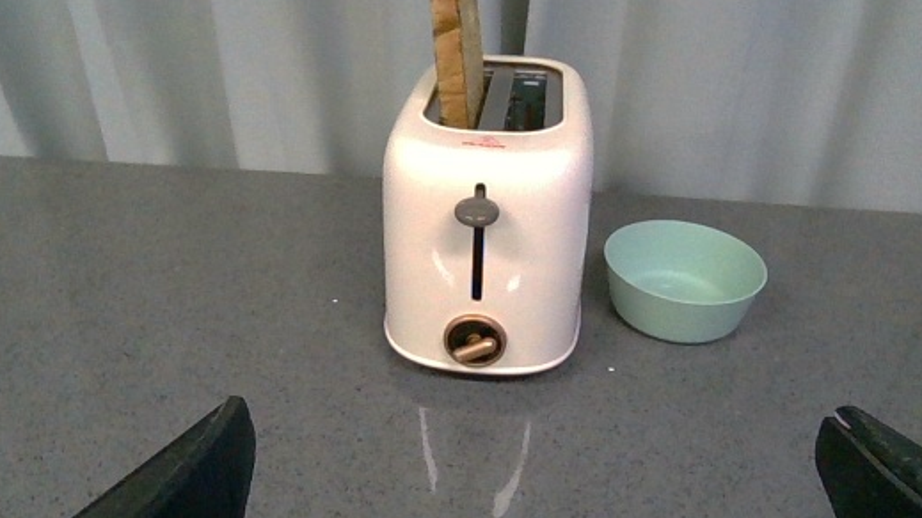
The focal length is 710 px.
What is the fingertip distance to the cream toaster in cm?
Answer:
29
